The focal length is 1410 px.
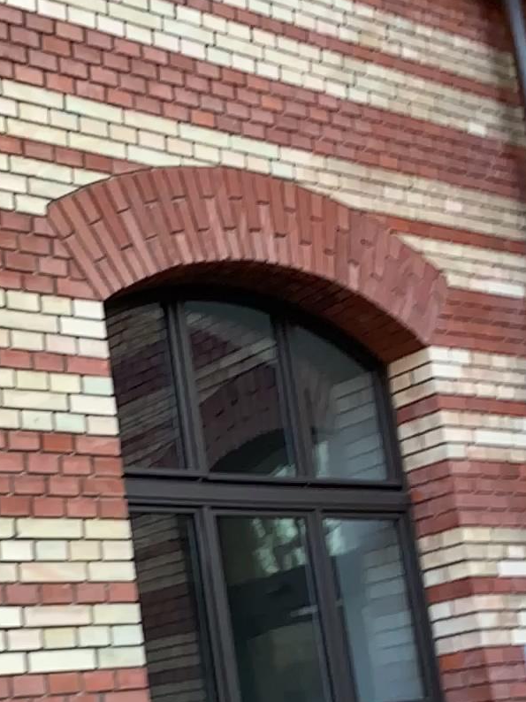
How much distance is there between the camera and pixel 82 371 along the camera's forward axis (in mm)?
4653

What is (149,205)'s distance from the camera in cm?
501

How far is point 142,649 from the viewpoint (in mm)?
4542

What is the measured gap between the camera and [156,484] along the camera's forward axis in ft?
15.6

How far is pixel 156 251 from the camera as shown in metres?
4.96
